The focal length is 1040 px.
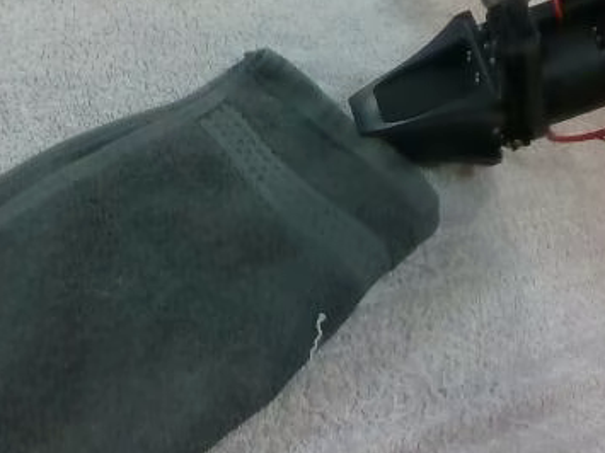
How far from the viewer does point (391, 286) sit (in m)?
0.462

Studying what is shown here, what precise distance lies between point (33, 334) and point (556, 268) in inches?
10.86

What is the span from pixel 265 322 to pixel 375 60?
17.9 cm

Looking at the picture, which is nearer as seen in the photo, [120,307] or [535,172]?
[120,307]

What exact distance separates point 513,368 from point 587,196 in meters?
0.126

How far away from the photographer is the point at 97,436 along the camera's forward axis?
34.5cm

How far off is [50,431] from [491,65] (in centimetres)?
21.7

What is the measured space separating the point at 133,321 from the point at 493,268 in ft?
0.651

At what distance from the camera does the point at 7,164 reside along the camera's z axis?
1.283ft

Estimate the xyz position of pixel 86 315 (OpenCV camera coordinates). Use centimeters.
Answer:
(-7.6, 3.1, 36.4)

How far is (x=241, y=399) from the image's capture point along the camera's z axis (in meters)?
0.381

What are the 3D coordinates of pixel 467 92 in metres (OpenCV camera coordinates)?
(0.067, -0.054, 0.420)

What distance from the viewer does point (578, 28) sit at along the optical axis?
1.353 feet

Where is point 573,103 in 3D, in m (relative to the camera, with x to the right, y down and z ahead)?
(0.110, -0.050, 0.423)

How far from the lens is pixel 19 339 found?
0.348 meters

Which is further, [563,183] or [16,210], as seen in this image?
[563,183]

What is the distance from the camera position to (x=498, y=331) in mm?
482

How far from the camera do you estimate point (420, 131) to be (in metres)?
0.441

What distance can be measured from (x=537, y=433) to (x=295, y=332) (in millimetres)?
132

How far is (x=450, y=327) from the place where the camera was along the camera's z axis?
46.8 cm

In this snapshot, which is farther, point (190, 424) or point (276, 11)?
point (276, 11)
